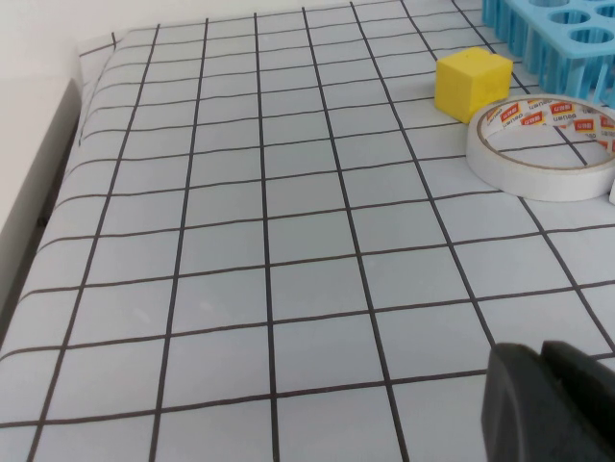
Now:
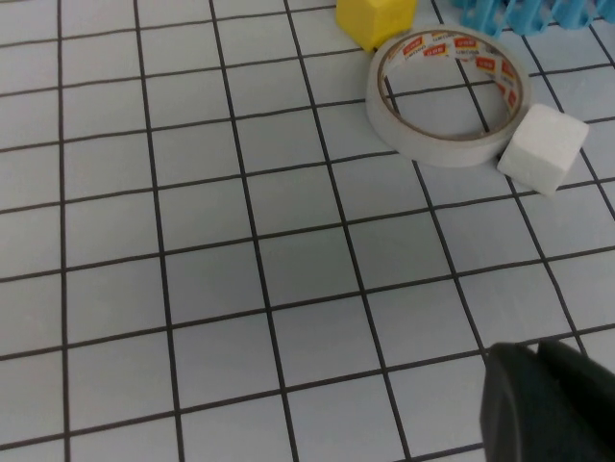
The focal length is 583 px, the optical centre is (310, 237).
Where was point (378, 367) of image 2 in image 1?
hidden
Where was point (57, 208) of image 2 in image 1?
[177, 232]
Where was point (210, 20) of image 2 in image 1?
[322, 110]
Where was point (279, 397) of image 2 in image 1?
[383, 388]
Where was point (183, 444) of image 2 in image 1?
[278, 425]
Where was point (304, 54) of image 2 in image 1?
[405, 127]
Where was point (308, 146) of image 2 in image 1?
[411, 188]
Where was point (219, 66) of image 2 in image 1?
[328, 137]
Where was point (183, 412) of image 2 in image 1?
[279, 396]
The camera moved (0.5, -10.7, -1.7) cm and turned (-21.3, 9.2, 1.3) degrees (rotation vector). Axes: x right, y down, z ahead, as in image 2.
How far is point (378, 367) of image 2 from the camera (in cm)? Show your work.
In image 1: hidden, so can't triangulate
Depth by eye ≈ 28.4 cm
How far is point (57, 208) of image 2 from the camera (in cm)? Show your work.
In image 1: (177, 232)
Lens distortion: small
With the camera's turn undone = (177, 232) rotated by (21.3, -9.2, -1.3) degrees = (55, 1)
Parallax in y = 1 - 208 = -207 px
Pixels from centre = 1 - 237 = -236 px
Depth = (focal length × move down - pixels from centre × move ahead) / parallax = (583 × (-10.7) - (-236) × (-1.7)) / (-207) = (-6238.1 - 401.2) / (-207) = -6639.3 / (-207) = 32.1 cm
